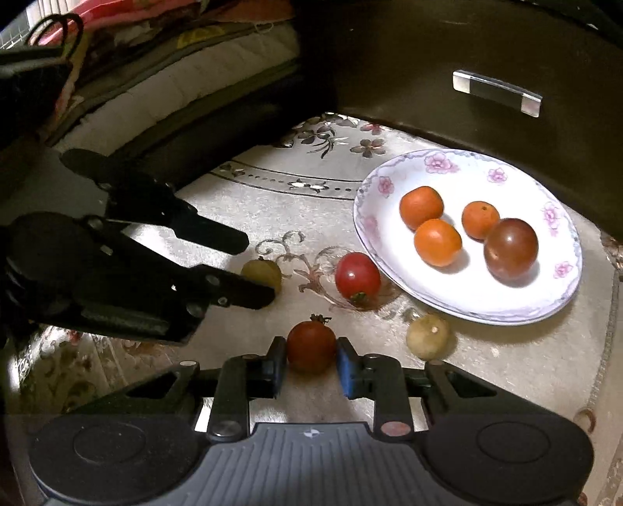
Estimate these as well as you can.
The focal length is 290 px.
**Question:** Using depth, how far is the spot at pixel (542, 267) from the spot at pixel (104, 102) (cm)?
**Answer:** 43.7 cm

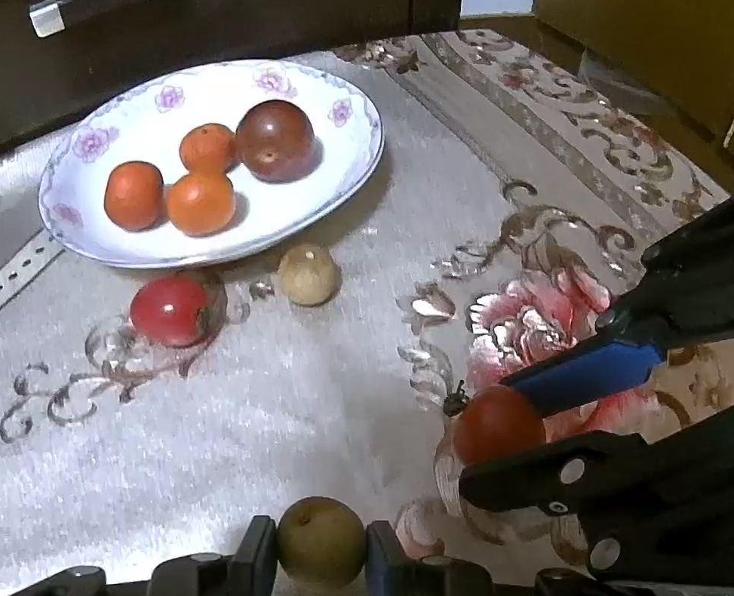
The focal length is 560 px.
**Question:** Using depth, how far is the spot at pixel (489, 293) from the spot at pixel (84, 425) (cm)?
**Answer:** 18.4 cm

